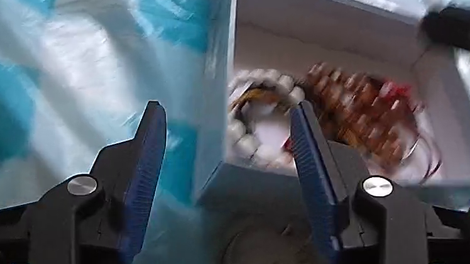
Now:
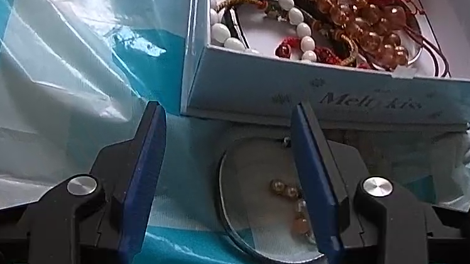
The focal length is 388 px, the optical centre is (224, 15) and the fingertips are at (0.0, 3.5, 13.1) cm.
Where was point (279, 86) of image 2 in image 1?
[287, 189]
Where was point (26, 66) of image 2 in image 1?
[54, 160]
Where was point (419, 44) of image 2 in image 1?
[416, 136]
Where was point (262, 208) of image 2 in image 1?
out of view
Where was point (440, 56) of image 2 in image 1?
[434, 148]
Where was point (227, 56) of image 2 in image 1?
[245, 168]
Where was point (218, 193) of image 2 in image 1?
out of view
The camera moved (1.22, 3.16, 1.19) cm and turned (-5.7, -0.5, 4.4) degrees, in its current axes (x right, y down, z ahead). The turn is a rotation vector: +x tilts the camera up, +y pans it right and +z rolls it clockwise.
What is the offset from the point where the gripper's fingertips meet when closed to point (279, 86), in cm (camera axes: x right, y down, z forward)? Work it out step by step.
In image 1: (287, 189)
Lens distortion: too large to triangulate
Depth ≈ 16.0 cm
Right of the camera = (x − centre x) × depth ÷ focal length = (279 − 224) × 16.0 ÷ 388 = 2.3 cm
Down from the camera = (y − centre y) × depth ÷ focal length = (86 − 15) × 16.0 ÷ 388 = 2.9 cm
Offset = (right, down, depth) − fingertips = (2.3, 2.9, 16.0) − (0.0, 3.5, 13.1) = (2.3, -0.6, 2.9) cm
If I closed now, would that point be between the fingertips? no
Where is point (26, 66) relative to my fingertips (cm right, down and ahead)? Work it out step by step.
In image 1: (54, 160)
Lens distortion: too large to triangulate
Depth ≈ 14.0 cm
Right of the camera ≈ -8.0 cm
Down from the camera ≈ 2.1 cm
Offset = (right, down, depth) − fingertips = (-8.0, 2.1, 14.0) − (0.0, 3.5, 13.1) = (-8.0, -1.4, 0.9) cm
If I closed now, would that point be between the fingertips? no
